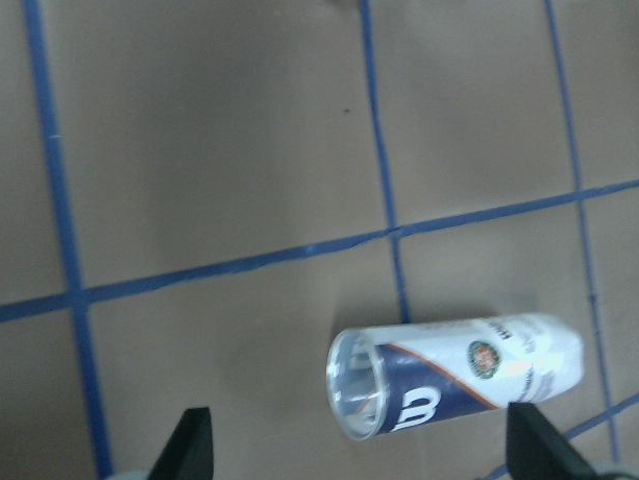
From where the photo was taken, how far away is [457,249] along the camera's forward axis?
44.2 centimetres

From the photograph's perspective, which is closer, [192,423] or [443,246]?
[192,423]

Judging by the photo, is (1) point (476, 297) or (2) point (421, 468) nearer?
(2) point (421, 468)

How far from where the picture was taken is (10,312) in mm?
291

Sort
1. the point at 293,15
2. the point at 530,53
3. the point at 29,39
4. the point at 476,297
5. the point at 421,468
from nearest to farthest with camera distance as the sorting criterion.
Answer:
the point at 29,39 < the point at 293,15 < the point at 421,468 < the point at 476,297 < the point at 530,53

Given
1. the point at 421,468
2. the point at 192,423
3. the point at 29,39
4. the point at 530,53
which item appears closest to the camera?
the point at 192,423

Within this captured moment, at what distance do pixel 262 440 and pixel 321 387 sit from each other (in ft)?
0.19

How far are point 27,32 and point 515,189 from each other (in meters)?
0.42

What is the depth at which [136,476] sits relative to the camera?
31.6cm

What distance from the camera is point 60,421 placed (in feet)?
0.98

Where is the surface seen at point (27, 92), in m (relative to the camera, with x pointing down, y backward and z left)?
(-0.092, -0.301, 0.183)

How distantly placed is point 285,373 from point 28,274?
0.18 meters

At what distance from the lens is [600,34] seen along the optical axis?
545 millimetres

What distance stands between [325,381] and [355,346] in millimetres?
47

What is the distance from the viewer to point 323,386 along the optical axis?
0.38 metres

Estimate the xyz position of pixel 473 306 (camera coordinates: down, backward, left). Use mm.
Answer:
(61, -447, -143)

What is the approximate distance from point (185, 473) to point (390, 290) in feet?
1.00

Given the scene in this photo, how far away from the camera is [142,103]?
0.33m

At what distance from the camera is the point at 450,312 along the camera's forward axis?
43.6cm

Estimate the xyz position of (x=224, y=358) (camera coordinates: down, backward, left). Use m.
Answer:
(0.085, -0.345, 0.068)

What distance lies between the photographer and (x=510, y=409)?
144 mm

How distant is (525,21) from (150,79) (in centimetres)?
38.2

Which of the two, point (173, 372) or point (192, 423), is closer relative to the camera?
point (192, 423)
